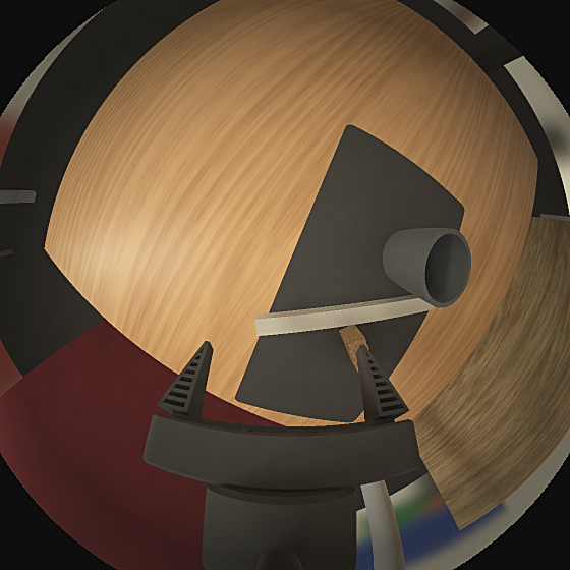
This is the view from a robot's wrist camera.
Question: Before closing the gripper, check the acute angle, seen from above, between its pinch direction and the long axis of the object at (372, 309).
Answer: 6 deg.

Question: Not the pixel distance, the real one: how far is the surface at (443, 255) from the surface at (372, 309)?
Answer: 10.2 cm.

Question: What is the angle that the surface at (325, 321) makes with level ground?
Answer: 0 deg.

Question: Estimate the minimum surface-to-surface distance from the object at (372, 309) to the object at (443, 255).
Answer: 1.5 cm.

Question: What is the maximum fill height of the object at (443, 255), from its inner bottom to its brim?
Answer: 6.9 cm.

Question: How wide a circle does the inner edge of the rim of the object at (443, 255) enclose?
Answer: 6.3 cm.

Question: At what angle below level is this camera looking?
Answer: 75 deg.

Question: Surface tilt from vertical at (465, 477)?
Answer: 0 deg.

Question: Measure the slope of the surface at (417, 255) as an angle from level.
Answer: 90 deg.

